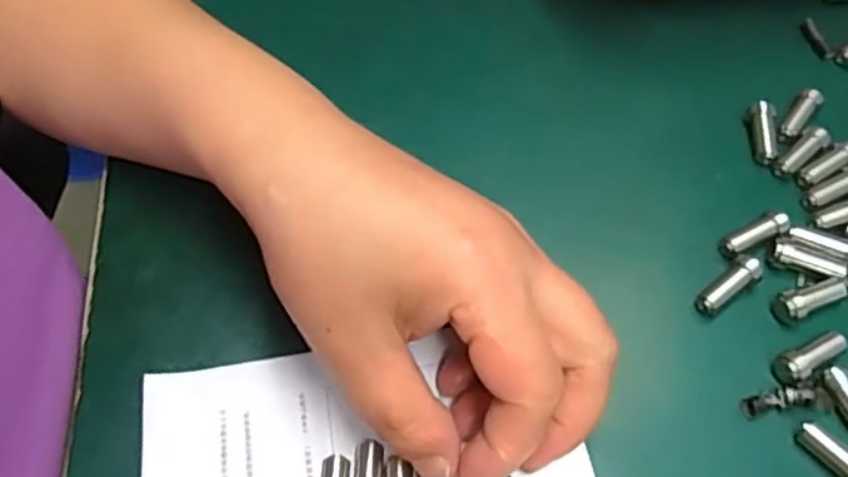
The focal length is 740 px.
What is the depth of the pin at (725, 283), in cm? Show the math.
Endpoints: (698, 312), (762, 258)
Real size ≈ 3.1 cm
Apparent size = √((762 - 698)² + (312 - 258)²) = 84 px
Distance from the camera = focal length · real size / apparent size = 740 · 3.1 / 84 = 27.3 cm
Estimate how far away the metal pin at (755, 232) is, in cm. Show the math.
Endpoints: (722, 254), (788, 215)
Real size ≈ 2.9 cm
Apparent size = √((788 - 722)² + (254 - 215)²) = 77 px
Distance from the camera = focal length · real size / apparent size = 740 · 2.9 / 77 = 27.9 cm
